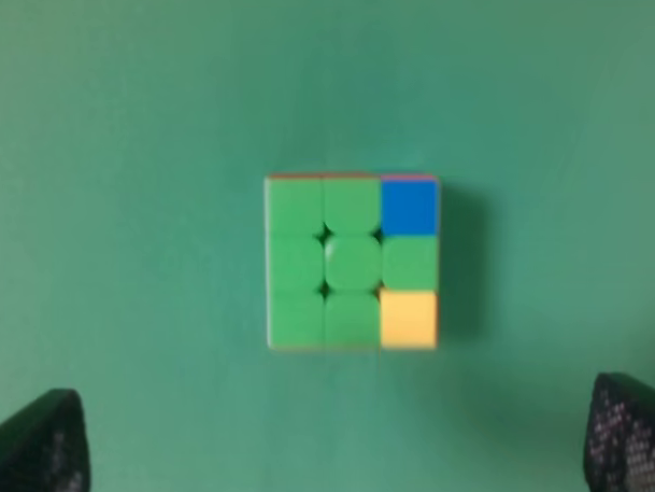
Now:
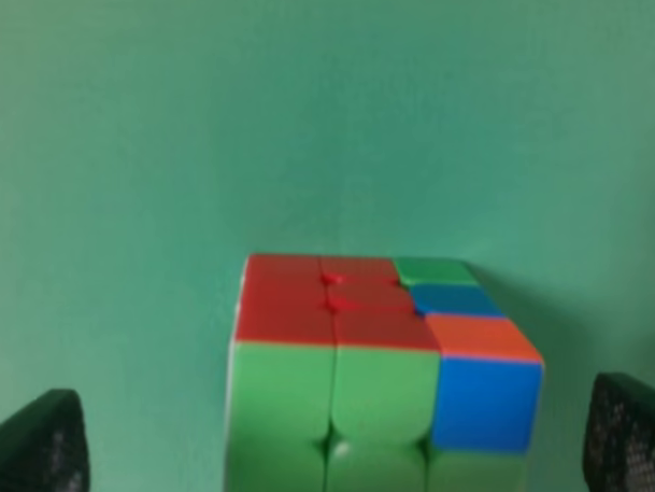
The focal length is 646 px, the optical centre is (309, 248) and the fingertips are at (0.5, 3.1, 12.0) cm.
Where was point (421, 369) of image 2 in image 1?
[370, 189]
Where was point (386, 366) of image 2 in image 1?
[351, 188]
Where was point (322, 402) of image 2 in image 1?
[318, 211]
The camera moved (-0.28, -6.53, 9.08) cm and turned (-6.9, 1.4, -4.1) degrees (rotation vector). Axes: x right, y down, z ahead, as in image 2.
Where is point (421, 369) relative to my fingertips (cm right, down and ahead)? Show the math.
Match in image 1: (370, 189)
Lens distortion: small
Corrected for the turn = (370, 189) rotated by (6.9, -1.4, 4.1) degrees = (362, 114)
Shift in y = 114 − 369 = -255 px
Pixels from centre = 114 − 248 = -134 px
Depth = (focal length × move down − pixels from centre × move ahead) / shift = (646 × (-6.53) − (-134) × 9.08) / (-255) = (-4218.38 − (-1216.72)) / (-255) = -3001.66 / (-255) = 11.8 cm
Right of the camera = (x − centre x) × depth / focal length = (421 − 309) × 11.8 / 646 = 2.0 cm
Down from the camera = (y − centre y) × depth / focal length = (369 − 248) × 11.8 / 646 = 2.2 cm
From the fingertips = (right, down, depth) − fingertips = (2.0, 2.2, 11.8) − (0.5, 3.1, 12.0) = (1.5, -0.9, -0.2) cm
Would closing now pinch that exact spot? yes
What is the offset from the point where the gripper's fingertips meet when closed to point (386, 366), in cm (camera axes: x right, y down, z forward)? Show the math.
Match in image 1: (351, 188)
Lens distortion: small
Corrected for the turn = (351, 188) rotated by (6.9, -1.4, 4.1) degrees = (343, 111)
Shift in y = 111 − 366 = -255 px
Pixels from centre = 111 − 248 = -137 px
Depth = (focal length × move down − pixels from centre × move ahead) / shift = (646 × (-6.53) − (-137) × 9.08) / (-255) = (-4218.38 − (-1243.96)) / (-255) = -2974.42 / (-255) = 11.7 cm
Right of the camera = (x − centre x) × depth / focal length = (386 − 309) × 11.7 / 646 = 1.4 cm
Down from the camera = (y − centre y) × depth / focal length = (366 − 248) × 11.7 / 646 = 2.1 cm
From the fingertips = (right, down, depth) − fingertips = (1.4, 2.1, 11.7) − (0.5, 3.1, 12.0) = (0.9, -1.0, -0.3) cm
Would closing now pinch that exact spot? yes
